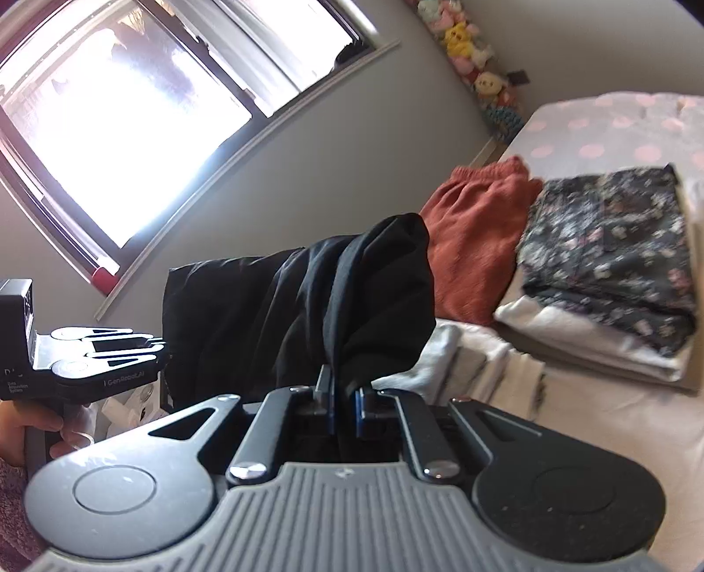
### Given the rust-coloured garment and the spot at pixel (612, 280), return the one closer to the camera.
The nearer one is the spot at pixel (612, 280).

### Tell me how far into the scene the spot at pixel (240, 44) sits, measured from the camera. Report lengths in centimetres.
Close to 109.7 centimetres.

